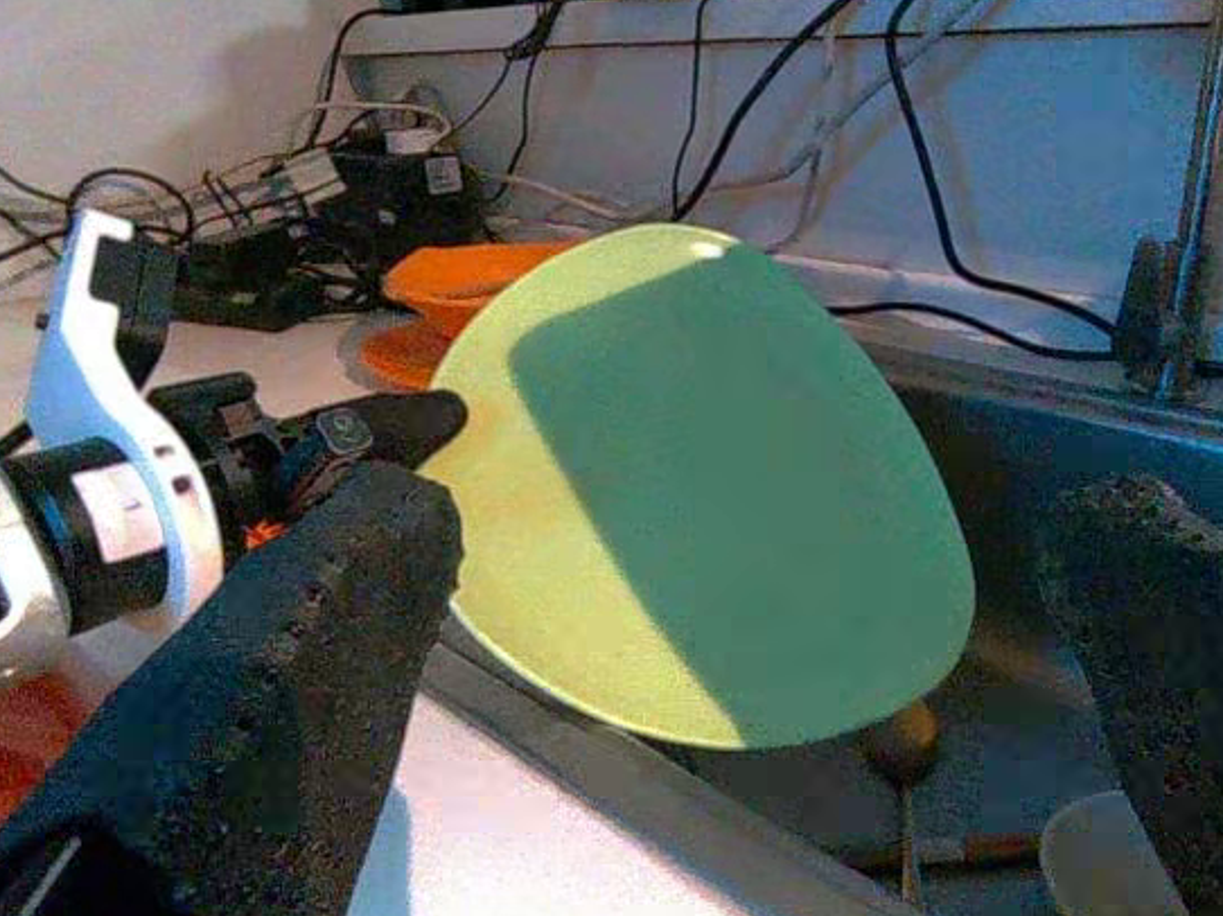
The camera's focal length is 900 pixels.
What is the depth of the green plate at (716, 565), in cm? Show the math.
Actual span ≈ 21.7 cm
Edge pixels: (524, 277), (828, 734)
Span in the image = √((828 − 524)² + (734 − 277)²) = 549 px
Distance = focal length × actual span / span in the image = 900 × 21.7 / 549 = 35.6 cm
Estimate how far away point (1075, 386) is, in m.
0.523
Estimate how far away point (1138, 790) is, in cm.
8.5
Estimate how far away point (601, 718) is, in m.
0.290
